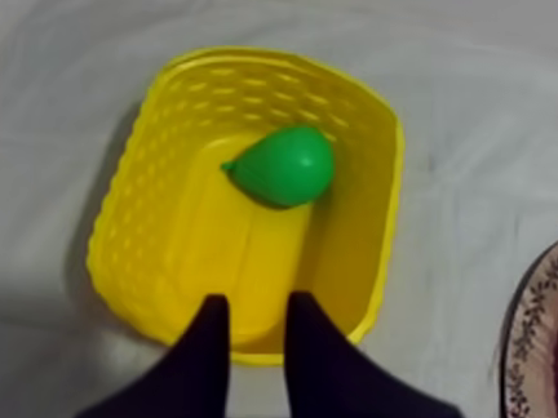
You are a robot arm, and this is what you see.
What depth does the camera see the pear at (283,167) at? 41.3cm
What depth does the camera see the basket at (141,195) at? 37.2cm
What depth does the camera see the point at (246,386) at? 38.5cm
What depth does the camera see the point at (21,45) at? 49.4cm
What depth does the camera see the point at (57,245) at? 41.6cm
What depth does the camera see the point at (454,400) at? 39.9cm
